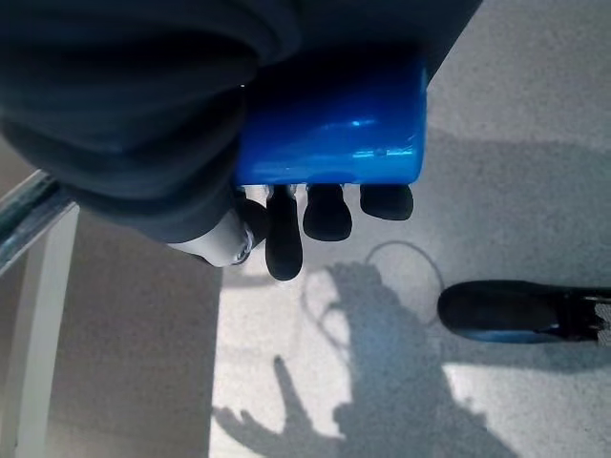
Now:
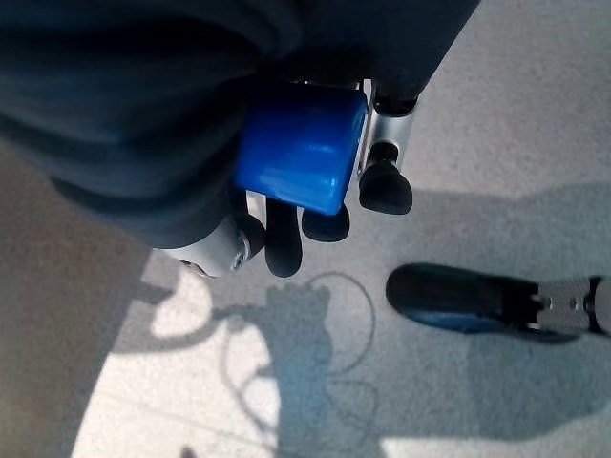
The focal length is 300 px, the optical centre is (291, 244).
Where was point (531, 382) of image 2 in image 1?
[603, 371]
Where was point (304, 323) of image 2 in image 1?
[369, 358]
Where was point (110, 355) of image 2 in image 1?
[216, 415]
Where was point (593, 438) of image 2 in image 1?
out of view
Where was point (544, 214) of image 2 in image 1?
[587, 197]
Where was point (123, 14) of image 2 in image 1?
on the gripper
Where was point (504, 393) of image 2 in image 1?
[578, 387]
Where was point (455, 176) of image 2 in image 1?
[483, 181]
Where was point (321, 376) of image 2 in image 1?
[396, 403]
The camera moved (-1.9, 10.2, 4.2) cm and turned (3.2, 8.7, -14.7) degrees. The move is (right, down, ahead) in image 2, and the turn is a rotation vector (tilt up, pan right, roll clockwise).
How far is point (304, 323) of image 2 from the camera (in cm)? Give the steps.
Match in image 1: (369, 358)
Lens distortion: small
Without the rotation = (369, 358) rotated by (-3.2, -8.7, 14.7) degrees = (290, 385)
Disparity in y = 385 - 323 = 62 px
Pixels from centre = 385 - 244 = 141 px
Depth = (focal length · move down - pixels from centre · move ahead) / disparity = (300 · 10.2 - 141 · 4.2) / 62 = (3060 - 592.2) / 62 = 2467.8 / 62 = 39.8 cm
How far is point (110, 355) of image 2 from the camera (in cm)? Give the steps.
Match in image 1: (216, 415)
Lens distortion: small
Without the rotation = (216, 415) rotated by (-3.2, -8.7, 14.7) degrees = (114, 416)
Disparity in y = 416 - 355 = 61 px
Pixels from centre = 416 - 244 = 172 px
Depth = (focal length · move down - pixels from centre · move ahead) / disparity = (300 · 10.2 - 172 · 4.2) / 61 = (3060 - 722.4) / 61 = 2337.6 / 61 = 38.3 cm
